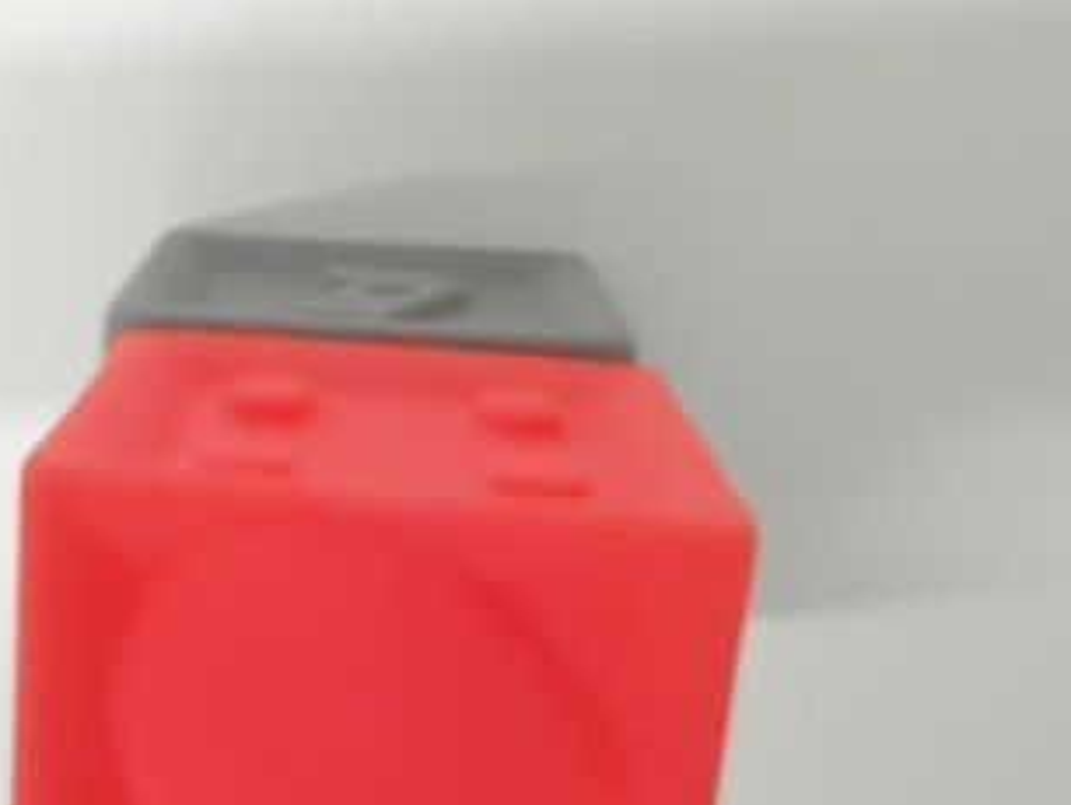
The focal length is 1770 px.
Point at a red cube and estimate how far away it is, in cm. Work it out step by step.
Pixel: (383, 614)
Opposite edges: (21, 705), (719, 760)
Size in pixels = √((719 − 21)² + (760 − 705)²) = 700 px
Actual size ≈ 5.4 cm
Distance = focal length × actual size ÷ size in pixels = 1770 × 5.4 ÷ 700 = 13.7 cm
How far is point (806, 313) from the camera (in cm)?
23.2
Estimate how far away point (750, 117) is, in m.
0.23
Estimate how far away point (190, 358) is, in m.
0.17
